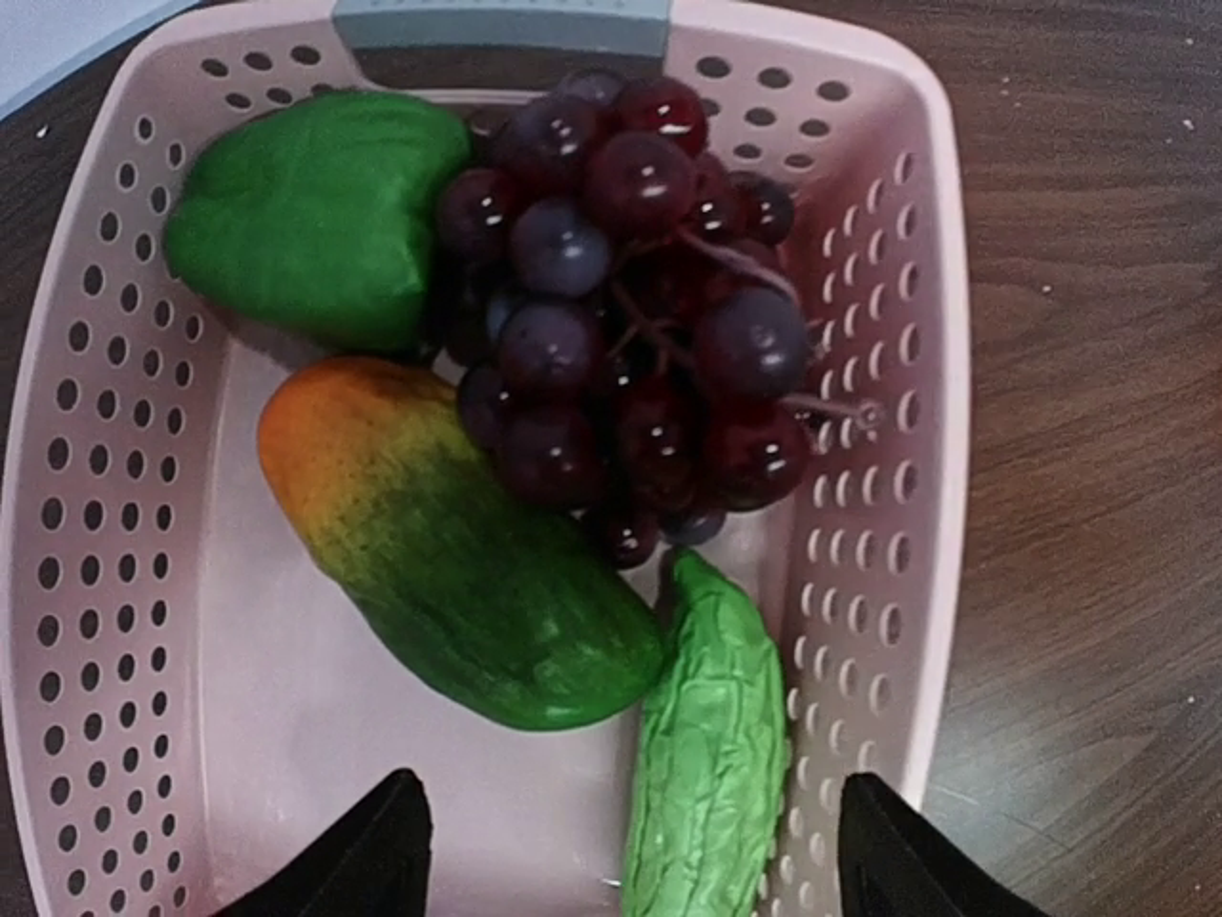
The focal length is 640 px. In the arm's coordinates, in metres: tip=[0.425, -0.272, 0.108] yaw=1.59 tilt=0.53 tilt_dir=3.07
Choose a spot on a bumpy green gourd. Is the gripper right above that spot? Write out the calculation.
Bumpy green gourd: pixel (713, 763)
Going straight down, the gripper lands at: (622, 723)
Offset right in the picture ≈ 0.022 m
Offset up in the picture ≈ -0.011 m
Picture right, in the arm's axes = (cos(yaw), sin(yaw)) = (cos(1.59), sin(1.59)) = (-0.019, 1.000)
Picture up, in the arm's axes = (-sin(yaw), cos(yaw)) = (-1.000, -0.019)
Move = offset right × picture right + offset up × picture up = 0.022 × (-0.019, 1.000) + (-0.011) × (-1.000, -0.019) = (0.011, 0.022) m
Goal = tip + move = (0.425, -0.272) + (0.011, 0.022) = (0.436, -0.250) m
Length of the move = √(0.011² + 0.022²) = 0.025 m
Lined up (within 0.02 m)? 0.025 ≥ 0.02, so no
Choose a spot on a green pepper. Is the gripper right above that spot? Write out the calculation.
Green pepper: pixel (316, 211)
Going straight down, the gripper lands at: (622, 723)
Offset right in the picture ≈ -0.073 m
Offset up in the picture ≈ 0.116 m
Picture right, in the arm's axes = (cos(yaw), sin(yaw)) = (cos(1.59), sin(1.59)) = (-0.019, 1.000)
Picture up, in the arm's axes = (-sin(yaw), cos(yaw)) = (-1.000, -0.019)
Move = offset right × picture right + offset up × picture up = -0.073 × (-0.019, 1.000) + 0.116 × (-1.000, -0.019) = (-0.115, -0.075) m
Goal = tip + move = (0.425, -0.272) + (-0.115, -0.075) = (0.310, -0.347) m
Length of the move = √((-0.115)² + (-0.075)²) = 0.137 m
Lined up (within 0.02 m)? 0.137 ≥ 0.02, so no
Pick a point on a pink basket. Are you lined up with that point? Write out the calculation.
Pink basket: pixel (881, 476)
Going straight down, the gripper lands at: (622, 723)
Offset right in the picture ≈ 0.056 m
Offset up in the picture ≈ 0.058 m
Picture right, in the arm's axes = (cos(yaw), sin(yaw)) = (cos(1.59), sin(1.59)) = (-0.019, 1.000)
Picture up, in the arm's axes = (-sin(yaw), cos(yaw)) = (-1.000, -0.019)
Move = offset right × picture right + offset up × picture up = 0.056 × (-0.019, 1.000) + 0.058 × (-1.000, -0.019) = (-0.059, 0.055) m
Goal = tip + move = (0.425, -0.272) + (-0.059, 0.055) = (0.366, -0.217) m
Length of the move = √((-0.059)² + 0.055²) = 0.081 m
Lined up (within 0.02 m)? 0.081 ≥ 0.02, so no
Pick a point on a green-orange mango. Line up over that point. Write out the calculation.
Green-orange mango: pixel (459, 554)
Going straight down, the gripper lands at: (622, 723)
Offset right in the picture ≈ -0.036 m
Offset up in the picture ≈ 0.040 m
Picture right, in the arm's axes = (cos(yaw), sin(yaw)) = (cos(1.59), sin(1.59)) = (-0.019, 1.000)
Picture up, in the arm's axes = (-sin(yaw), cos(yaw)) = (-1.000, -0.019)
Move = offset right × picture right + offset up × picture up = -0.036 × (-0.019, 1.000) + 0.040 × (-1.000, -0.019) = (-0.039, -0.037) m
Goal = tip + move = (0.425, -0.272) + (-0.039, -0.037) = (0.386, -0.309) m
Length of the move = √((-0.039)² + (-0.037)²) = 0.054 m
Lined up to begin with (within 0.02 m)? 0.054 ≥ 0.02, so no
